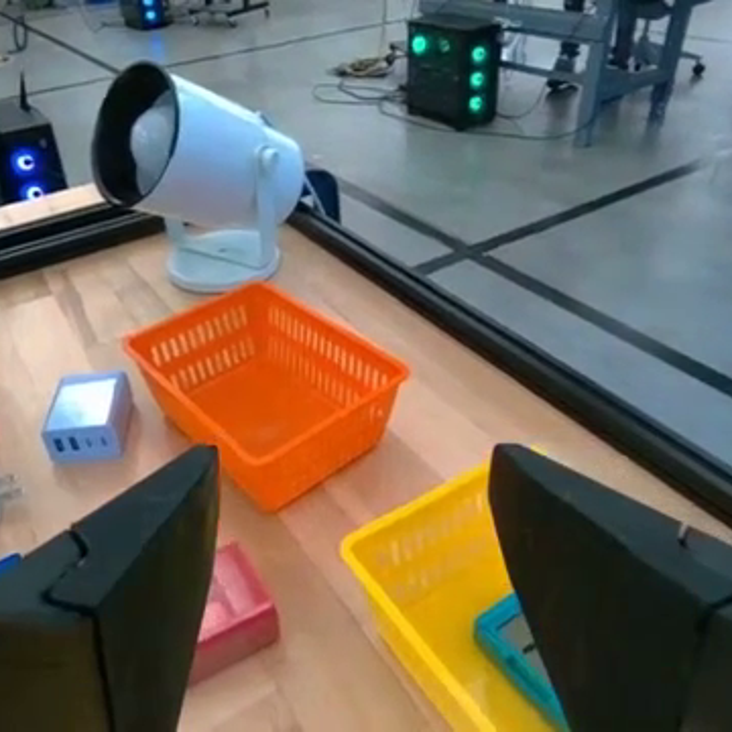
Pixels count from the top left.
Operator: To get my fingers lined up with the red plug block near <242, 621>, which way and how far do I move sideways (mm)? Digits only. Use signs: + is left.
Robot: 36
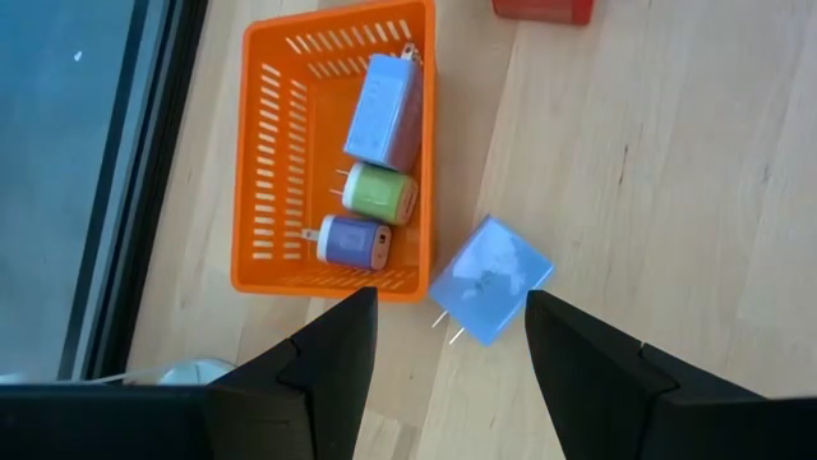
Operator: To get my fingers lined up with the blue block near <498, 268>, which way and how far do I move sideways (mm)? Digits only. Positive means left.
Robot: -34
